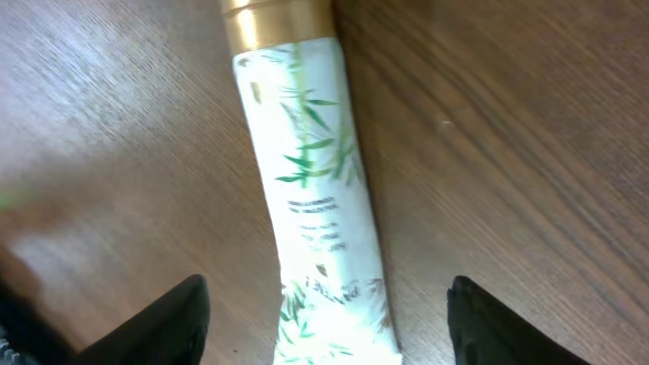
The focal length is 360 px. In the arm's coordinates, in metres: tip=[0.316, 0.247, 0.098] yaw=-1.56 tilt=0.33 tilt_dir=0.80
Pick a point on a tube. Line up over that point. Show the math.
Tube: pixel (335, 331)
Going straight down, the gripper lands at: (366, 201)
Error right in the picture ≈ -0.012 m
Error up in the picture ≈ -0.065 m
Picture right, in the arm's axes = (cos(yaw), sin(yaw)) = (cos(-1.56), sin(-1.56)) = (0.011, -1.000)
Picture up, in the arm's axes = (-sin(yaw), cos(yaw)) = (1.000, 0.011)
Move = error right × picture right + error up × picture up = -0.012 × (0.011, -1.000) + (-0.065) × (1.000, 0.011) = (-0.065, 0.011) m
Target = tip + move = (0.316, 0.247) + (-0.065, 0.011) = (0.251, 0.258) m
Distance to move = √((-0.065)² + 0.011²) = 0.066 m
Lined up before the move (within 0.02 m)? 0.066 ≥ 0.02, so no
